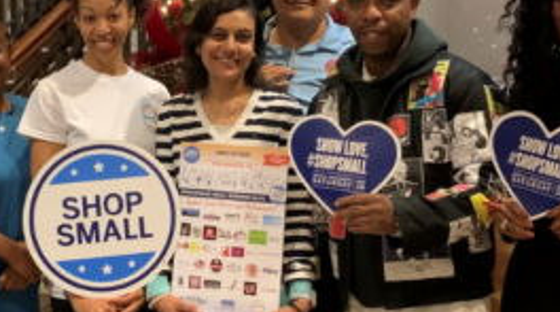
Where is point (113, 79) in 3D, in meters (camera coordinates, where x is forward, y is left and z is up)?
(2.07, 0.39, 0.18)

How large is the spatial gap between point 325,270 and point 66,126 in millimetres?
678

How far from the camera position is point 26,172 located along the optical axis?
211cm

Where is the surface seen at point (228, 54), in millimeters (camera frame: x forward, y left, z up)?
(1937, 114, 221)

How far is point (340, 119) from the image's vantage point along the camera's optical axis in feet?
6.33

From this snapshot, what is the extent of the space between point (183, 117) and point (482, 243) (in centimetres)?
68

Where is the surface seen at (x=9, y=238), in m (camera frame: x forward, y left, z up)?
(2.05, 0.64, -0.20)

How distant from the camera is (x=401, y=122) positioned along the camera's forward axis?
6.12 feet

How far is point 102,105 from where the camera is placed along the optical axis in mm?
2040

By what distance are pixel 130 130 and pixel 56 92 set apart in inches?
7.7

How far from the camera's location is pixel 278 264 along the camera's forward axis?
1917 mm

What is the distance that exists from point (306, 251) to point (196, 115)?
386 millimetres

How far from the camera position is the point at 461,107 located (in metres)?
1.84

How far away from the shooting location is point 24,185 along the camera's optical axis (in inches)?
82.4

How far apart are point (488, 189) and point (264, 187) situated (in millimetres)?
451

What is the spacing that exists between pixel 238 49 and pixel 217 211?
0.35 m

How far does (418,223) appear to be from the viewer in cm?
174

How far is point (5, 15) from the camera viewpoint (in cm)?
598
